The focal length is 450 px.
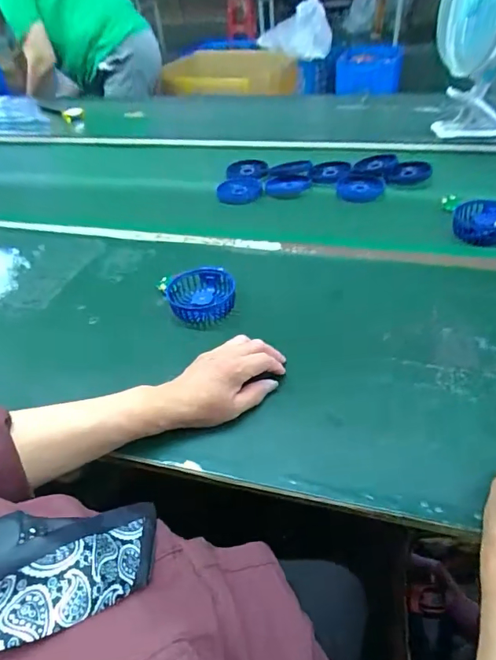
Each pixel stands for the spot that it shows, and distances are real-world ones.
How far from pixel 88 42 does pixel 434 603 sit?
1784mm

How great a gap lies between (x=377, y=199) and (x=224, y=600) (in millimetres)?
723

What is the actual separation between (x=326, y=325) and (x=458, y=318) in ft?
0.534

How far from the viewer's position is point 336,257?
0.680 metres

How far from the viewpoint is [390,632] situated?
2.324 ft

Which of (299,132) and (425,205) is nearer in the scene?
(425,205)

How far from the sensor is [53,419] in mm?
421

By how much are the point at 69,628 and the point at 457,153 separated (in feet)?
3.371

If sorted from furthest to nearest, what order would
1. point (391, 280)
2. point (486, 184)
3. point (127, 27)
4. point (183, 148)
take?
point (127, 27) → point (183, 148) → point (486, 184) → point (391, 280)

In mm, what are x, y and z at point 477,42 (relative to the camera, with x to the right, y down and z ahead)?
(423, -512, 905)

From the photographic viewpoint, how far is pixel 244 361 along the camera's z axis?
460mm

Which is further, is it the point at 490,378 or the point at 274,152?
the point at 274,152

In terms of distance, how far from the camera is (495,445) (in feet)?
1.331

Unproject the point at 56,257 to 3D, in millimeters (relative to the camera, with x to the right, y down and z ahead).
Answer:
(-300, -106, 761)

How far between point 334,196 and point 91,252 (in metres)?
0.424

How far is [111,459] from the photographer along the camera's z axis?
448 mm

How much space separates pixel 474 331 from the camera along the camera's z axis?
21.23 inches

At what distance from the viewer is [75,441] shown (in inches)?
16.66

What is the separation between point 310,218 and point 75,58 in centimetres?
118.9

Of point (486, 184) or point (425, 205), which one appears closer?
point (425, 205)

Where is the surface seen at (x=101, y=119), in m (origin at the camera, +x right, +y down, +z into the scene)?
(-0.398, -0.558, 1.384)

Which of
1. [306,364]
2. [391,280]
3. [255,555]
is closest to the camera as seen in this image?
[255,555]

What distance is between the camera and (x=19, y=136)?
1.282 metres
